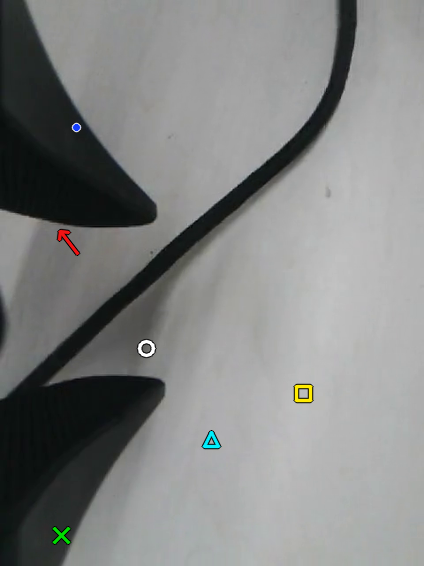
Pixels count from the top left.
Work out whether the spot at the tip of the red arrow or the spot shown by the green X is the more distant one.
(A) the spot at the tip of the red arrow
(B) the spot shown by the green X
A
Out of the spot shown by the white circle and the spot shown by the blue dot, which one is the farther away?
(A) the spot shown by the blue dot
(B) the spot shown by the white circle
B
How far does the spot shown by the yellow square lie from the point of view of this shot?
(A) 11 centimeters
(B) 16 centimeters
B
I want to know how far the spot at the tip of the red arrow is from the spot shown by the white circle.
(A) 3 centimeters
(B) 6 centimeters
B
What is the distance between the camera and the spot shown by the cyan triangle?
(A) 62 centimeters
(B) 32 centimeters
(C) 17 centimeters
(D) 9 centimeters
C
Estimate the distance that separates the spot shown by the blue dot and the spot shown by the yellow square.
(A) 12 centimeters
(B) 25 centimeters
A
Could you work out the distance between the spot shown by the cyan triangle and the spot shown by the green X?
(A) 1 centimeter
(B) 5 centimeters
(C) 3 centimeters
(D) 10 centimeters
D
